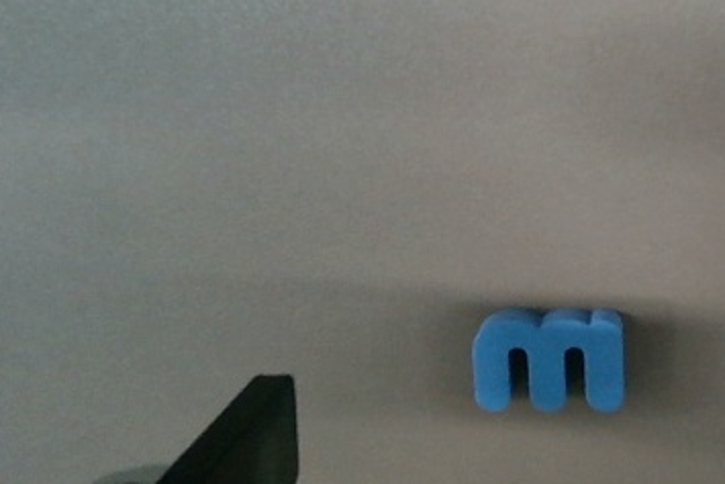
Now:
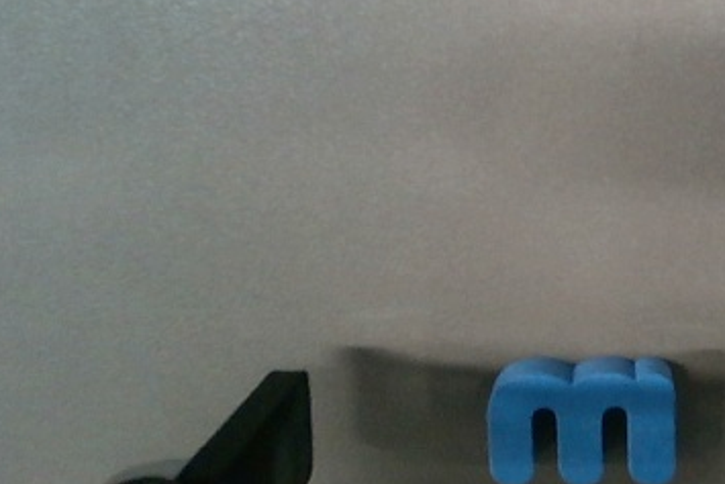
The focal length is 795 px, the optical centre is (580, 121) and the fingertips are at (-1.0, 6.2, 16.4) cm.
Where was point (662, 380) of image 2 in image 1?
[612, 326]
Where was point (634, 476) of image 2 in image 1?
[591, 404]
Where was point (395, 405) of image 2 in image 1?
[392, 340]
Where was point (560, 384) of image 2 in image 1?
[530, 329]
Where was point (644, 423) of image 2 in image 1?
[597, 361]
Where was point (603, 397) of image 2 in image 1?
[564, 339]
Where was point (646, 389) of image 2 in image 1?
[599, 333]
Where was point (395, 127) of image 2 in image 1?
[390, 111]
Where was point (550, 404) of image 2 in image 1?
[522, 345]
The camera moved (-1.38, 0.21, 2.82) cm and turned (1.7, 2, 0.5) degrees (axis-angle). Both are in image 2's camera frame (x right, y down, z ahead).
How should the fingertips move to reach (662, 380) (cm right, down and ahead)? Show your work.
Match in image 1: (612, 326)
Lens distortion: small
Without the rotation = (612, 326) rotated by (-1.7, -2, -0.5) degrees = (586, 351)
Shift in x = 586 − 662 = -76 px
Pixels from centre = 586 − 580 = 6 px
Depth = (focal length × move right − pixels from centre × move ahead) ÷ shift = (795 × (-1.38) − 6 × 2.82) ÷ (-76) = (-1097.1 − 16.92) ÷ (-76) = -1114.02 ÷ (-76) = 14.7 cm
Right of the camera = (x − centre x) × depth ÷ focal length = (662 − 580) × 14.7 ÷ 795 = 1.5 cm
Down from the camera = (y − centre y) × depth ÷ focal length = (380 − 121) × 14.7 ÷ 795 = 4.8 cm
Offset = (right, down, depth) − fingertips = (1.5, 4.8, 14.7) − (-1.0, 6.2, 16.4) = (2.5, -1.4, -1.7) cm
Would closing now pinch that exact spot? maybe
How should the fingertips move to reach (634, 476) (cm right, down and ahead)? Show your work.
Match in image 1: (591, 404)
Lens distortion: small
Without the rotation = (591, 404) rotated by (-1.7, -2, -0.5) degrees = (566, 431)
Shift in x = 566 − 634 = -68 px
Pixels from centre = 566 − 580 = -14 px
Depth = (focal length × move right − pixels from centre × move ahead) ÷ shift = (795 × (-1.38) − (-14) × 2.82) ÷ (-68) = (-1097.1 − (-39.48)) ÷ (-68) = -1057.62 ÷ (-68) = 15.6 cm
Right of the camera = (x − centre x) × depth ÷ focal length = (634 − 580) × 15.6 ÷ 795 = 1.1 cm
Down from the camera = (y − centre y) × depth ÷ focal length = (476 − 121) × 15.6 ÷ 795 = 7.0 cm
Offset = (right, down, depth) − fingertips = (1.1, 7.0, 15.6) − (-1.0, 6.2, 16.4) = (2.1, 0.8, -0.8) cm
Would closing now pinch that exact spot? maybe
